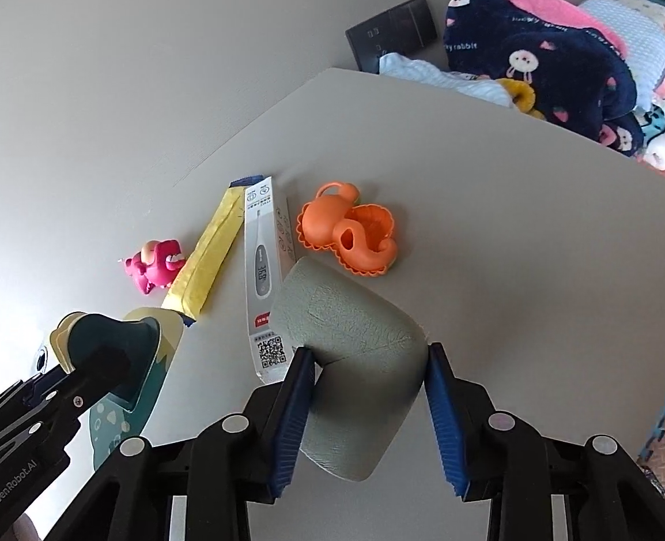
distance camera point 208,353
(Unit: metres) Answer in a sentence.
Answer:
Seen from the camera, point 208,353 lies at a depth of 0.245 m.
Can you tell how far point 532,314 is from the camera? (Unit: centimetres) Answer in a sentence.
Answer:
Measured from the camera, point 532,314 is 17.1 cm away.
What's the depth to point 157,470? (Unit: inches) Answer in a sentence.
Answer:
In camera coordinates, point 157,470 has a depth of 2.6 in.
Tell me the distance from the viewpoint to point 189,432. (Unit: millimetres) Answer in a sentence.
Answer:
Measured from the camera, point 189,432 is 215 mm away.
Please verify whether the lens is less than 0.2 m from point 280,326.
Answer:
Yes
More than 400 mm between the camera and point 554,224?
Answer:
No
